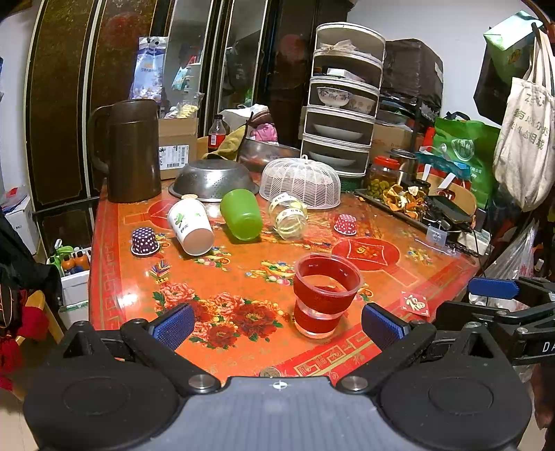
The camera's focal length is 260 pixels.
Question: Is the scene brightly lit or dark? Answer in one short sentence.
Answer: The scene is brightly lit.

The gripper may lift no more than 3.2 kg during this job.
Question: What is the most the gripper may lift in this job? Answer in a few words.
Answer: No more than 3.2 kg.

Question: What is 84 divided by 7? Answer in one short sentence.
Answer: 84 divided by 7 is 12.

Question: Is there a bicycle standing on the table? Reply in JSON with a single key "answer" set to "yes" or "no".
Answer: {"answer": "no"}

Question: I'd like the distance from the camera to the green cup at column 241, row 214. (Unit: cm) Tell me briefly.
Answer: 42.5 centimetres, roughly.

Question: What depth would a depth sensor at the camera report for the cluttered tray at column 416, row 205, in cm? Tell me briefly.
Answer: Roughly 63.8 centimetres.

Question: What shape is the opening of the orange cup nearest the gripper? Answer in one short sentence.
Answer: The opening of the orange cup is round.

